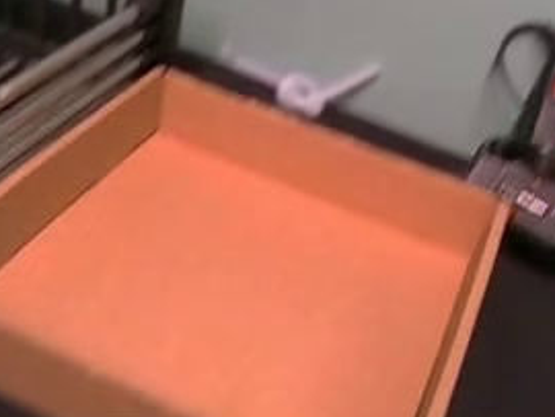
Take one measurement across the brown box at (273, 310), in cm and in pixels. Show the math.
True size ≈ 20.0 cm
Opposite edges: (8, 176), (448, 398)
Apparent size = sqrt((448 - 8)^2 + (398 - 176)^2) = 493 px
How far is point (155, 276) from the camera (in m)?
0.367
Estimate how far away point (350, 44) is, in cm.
50.4
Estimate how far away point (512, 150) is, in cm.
42.0
